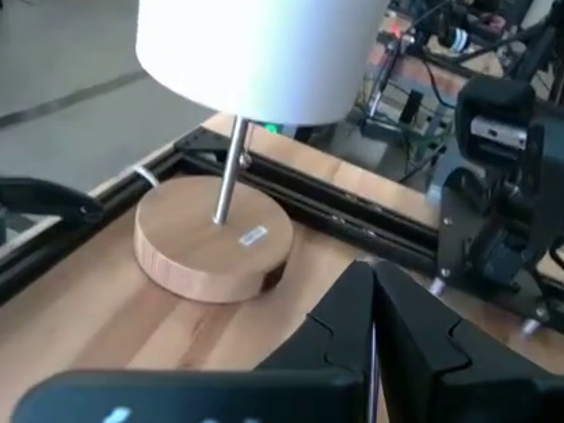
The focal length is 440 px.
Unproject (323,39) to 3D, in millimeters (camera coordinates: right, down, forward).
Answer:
(24, -98, 248)

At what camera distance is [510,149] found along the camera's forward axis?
0.799ft

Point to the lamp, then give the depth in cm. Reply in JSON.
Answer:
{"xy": [247, 29], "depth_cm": 23.9}

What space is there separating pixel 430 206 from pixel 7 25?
120.16 inches

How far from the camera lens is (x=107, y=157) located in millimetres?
1978

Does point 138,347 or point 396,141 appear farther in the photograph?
point 396,141

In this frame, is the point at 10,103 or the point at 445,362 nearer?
the point at 445,362

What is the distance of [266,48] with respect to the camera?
24.4 centimetres

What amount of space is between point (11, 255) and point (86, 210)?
0.06m

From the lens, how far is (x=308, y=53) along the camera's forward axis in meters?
0.25

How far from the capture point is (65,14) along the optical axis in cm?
316.3

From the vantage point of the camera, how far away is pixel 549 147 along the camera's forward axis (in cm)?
19.8

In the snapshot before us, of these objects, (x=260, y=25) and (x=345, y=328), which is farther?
(x=260, y=25)

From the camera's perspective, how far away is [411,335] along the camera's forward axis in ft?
0.23

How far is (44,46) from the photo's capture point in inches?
105.28

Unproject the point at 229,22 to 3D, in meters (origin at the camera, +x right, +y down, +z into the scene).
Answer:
(-0.027, -0.101, 0.239)

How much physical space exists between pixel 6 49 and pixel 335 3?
9.276 feet

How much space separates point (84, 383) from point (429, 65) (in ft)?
4.74
